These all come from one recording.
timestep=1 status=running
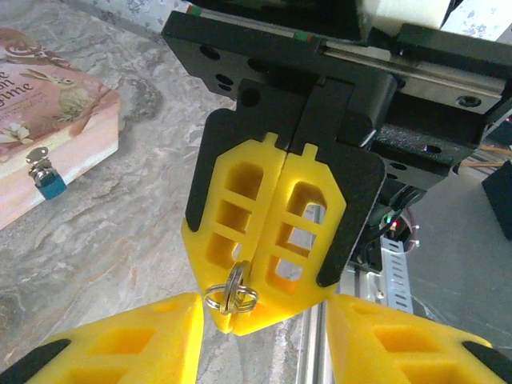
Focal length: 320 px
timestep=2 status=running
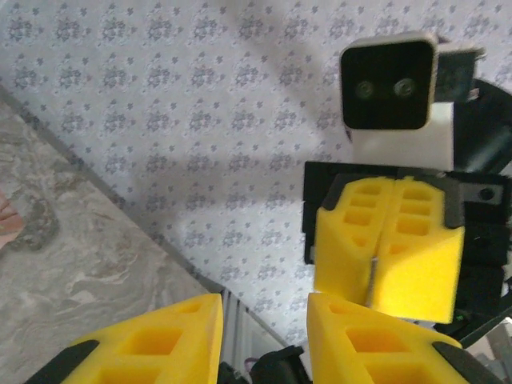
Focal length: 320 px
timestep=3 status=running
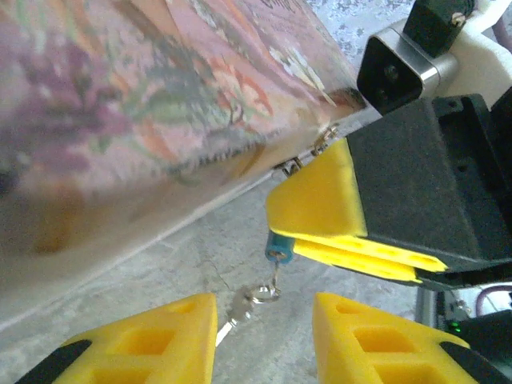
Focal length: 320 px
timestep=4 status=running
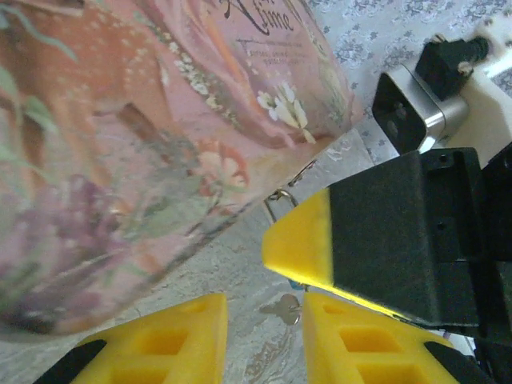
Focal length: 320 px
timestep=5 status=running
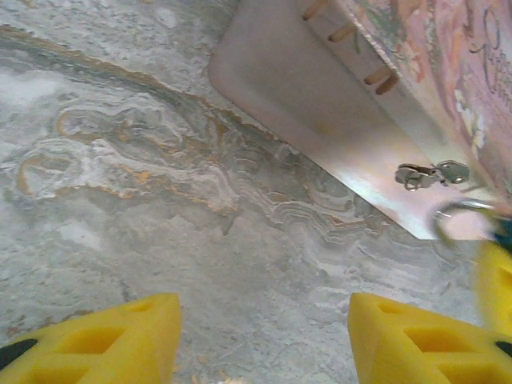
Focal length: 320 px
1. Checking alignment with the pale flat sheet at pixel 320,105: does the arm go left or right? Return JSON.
{"result": "right"}
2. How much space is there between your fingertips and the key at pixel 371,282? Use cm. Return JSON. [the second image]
{"result_cm": 3.4}
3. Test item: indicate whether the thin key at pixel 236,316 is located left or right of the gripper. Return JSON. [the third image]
{"result": "left"}
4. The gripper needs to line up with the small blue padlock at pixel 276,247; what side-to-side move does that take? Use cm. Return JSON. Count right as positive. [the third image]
{"right_cm": 0.5}
